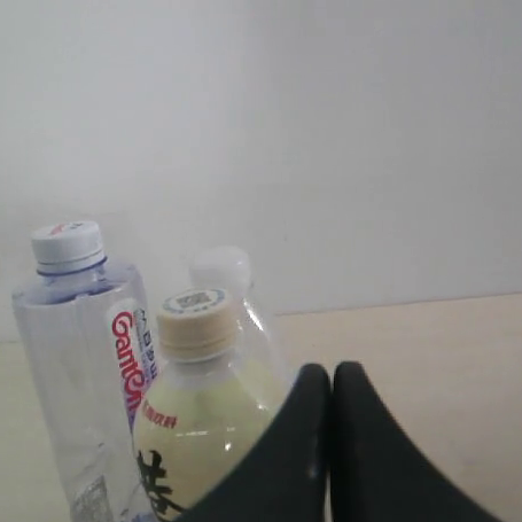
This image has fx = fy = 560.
gripper approach offset of the bluish bottle at x=79, y=367 = 5.6 in
the bluish bottle at x=79, y=367 lateral side vs the fingertips = left
end effector approach distance the tea bottle at x=201, y=414 = 3.1 in
the tea bottle at x=201, y=414 left/right of gripper = left
